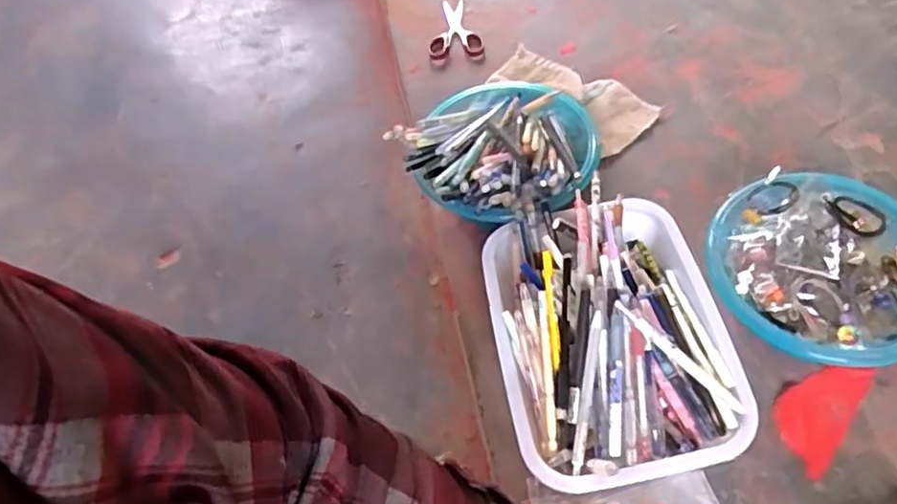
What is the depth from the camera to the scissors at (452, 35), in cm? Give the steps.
Edges: (445, 0), (445, 63)
True size across the line of sight: about 10.2 cm
Size in the image = 63 - 0 = 63 px
Focal length: about 650 px
Depth = focal length * true size / size in the image = 650 * 10.2 / 63 = 105.2 cm
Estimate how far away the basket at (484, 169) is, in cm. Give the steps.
Edges: (385, 137), (599, 137)
True size across the line of sight: about 26.2 cm
Size in the image = 599 - 385 = 214 px
Depth = focal length * true size / size in the image = 650 * 26.2 / 214 = 79.6 cm
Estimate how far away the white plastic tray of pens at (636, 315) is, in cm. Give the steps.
Edges: (595, 173), (670, 475)
True size across the line of sight: about 30.6 cm
Size in the image = sqrt((670 - 595)^2 + (475 - 173)^2) = 311 px
Depth = focal length * true size / size in the image = 650 * 30.6 / 311 = 64.0 cm
